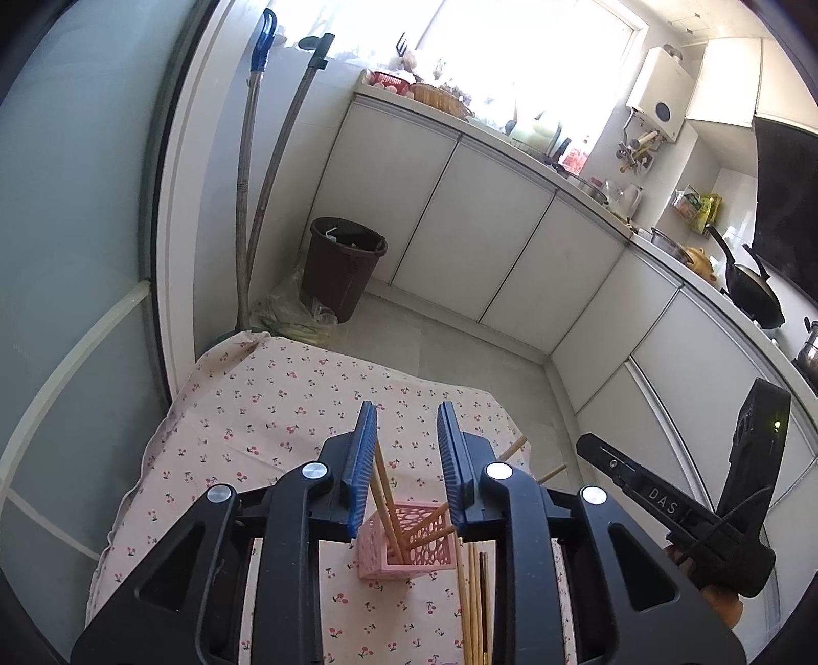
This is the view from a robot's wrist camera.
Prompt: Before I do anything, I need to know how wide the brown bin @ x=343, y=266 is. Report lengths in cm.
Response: 21.7 cm

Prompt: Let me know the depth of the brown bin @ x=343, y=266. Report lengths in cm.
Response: 91.3 cm

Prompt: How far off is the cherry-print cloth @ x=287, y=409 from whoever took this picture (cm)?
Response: 42.7 cm

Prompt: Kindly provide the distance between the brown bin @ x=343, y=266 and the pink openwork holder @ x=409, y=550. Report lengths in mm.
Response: 790 mm

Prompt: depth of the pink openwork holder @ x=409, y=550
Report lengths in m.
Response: 0.283 m

